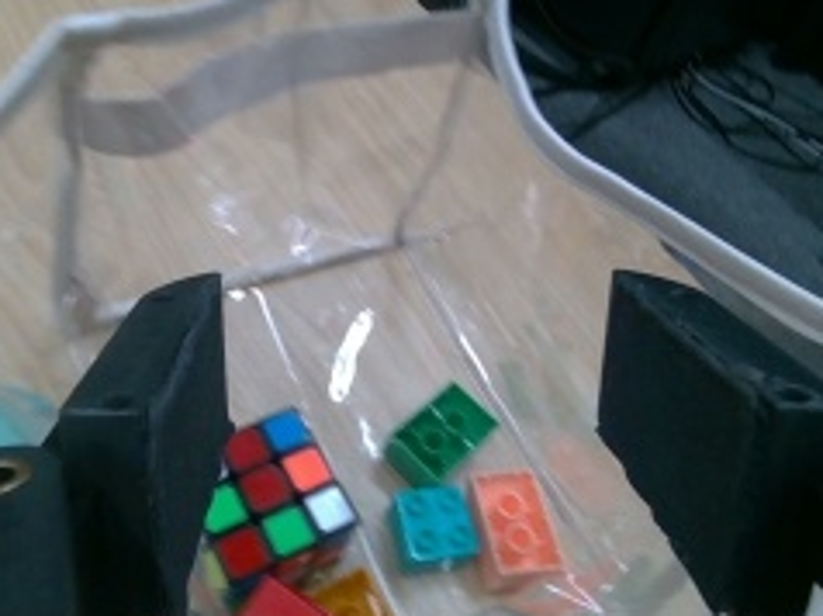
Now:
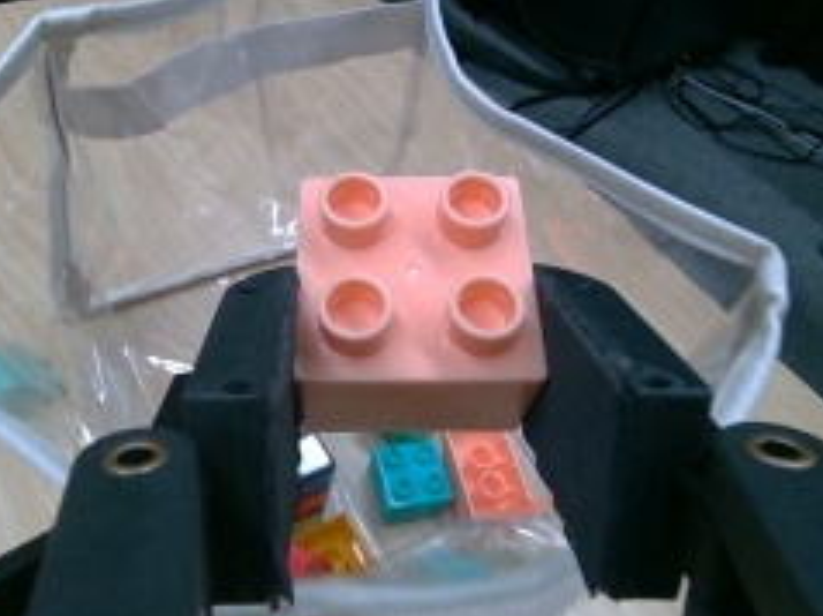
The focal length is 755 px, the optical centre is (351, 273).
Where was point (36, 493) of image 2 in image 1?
hidden
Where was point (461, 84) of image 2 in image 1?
[535, 122]
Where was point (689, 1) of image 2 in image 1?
[707, 1]
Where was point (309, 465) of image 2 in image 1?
[331, 519]
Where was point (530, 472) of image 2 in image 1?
[560, 524]
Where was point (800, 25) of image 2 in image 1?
[814, 30]
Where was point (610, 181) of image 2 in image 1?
[707, 250]
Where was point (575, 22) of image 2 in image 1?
[590, 15]
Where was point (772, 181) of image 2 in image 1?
[778, 189]
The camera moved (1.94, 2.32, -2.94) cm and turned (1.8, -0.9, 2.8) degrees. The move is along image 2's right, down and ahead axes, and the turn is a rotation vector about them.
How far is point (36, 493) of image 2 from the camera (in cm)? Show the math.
Same point in image 1: hidden, so can't triangulate
Depth by eye ≈ 34.5 cm
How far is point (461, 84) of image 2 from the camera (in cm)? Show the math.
Same point in image 1: (535, 122)
Lens distortion: small
With the camera's turn undone = (535, 122) rotated by (-1.8, 0.9, -2.8) degrees = (539, 137)
Disparity in x = 539 − 461 = 78 px
Pixels from centre = 539 − 351 = 188 px
Depth = (focal length × move right − pixels from centre × move ahead) ÷ disparity = (755 × 1.94 − 188 × (-2.94)) ÷ 78 = (1464.7 − (-552.72)) ÷ 78 = 2017.42 ÷ 78 = 25.9 cm
